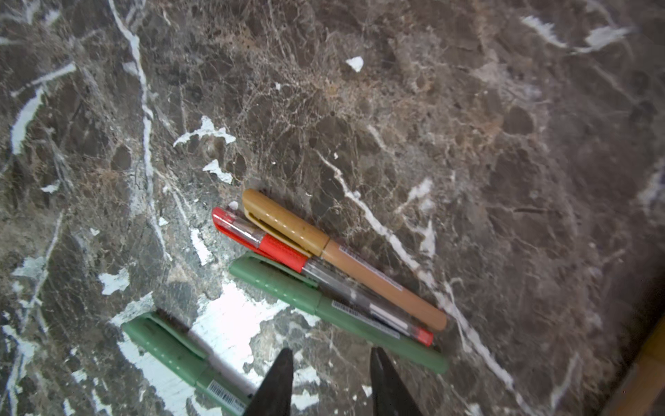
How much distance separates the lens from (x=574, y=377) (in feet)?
0.44

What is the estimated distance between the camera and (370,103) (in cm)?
14.6

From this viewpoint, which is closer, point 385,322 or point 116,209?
point 385,322

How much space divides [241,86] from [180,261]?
117mm

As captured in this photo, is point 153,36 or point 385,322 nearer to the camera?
point 385,322

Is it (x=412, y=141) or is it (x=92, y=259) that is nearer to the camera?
(x=412, y=141)

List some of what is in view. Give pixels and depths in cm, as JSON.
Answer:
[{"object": "green cap", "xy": [161, 342], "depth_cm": 14.7}]

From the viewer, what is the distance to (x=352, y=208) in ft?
0.48

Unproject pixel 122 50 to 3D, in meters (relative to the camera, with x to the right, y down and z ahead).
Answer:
(-0.146, -0.104, 0.164)

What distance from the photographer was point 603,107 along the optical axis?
0.13 meters

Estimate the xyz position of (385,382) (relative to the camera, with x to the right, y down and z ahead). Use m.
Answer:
(0.017, 0.050, 0.071)

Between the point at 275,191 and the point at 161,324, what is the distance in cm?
11.0

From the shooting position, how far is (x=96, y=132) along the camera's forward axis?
0.17m

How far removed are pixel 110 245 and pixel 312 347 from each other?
0.15 m

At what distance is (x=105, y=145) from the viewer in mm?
164

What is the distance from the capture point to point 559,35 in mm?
137

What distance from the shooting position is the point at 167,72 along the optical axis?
6.30 inches

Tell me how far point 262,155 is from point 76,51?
0.16 m
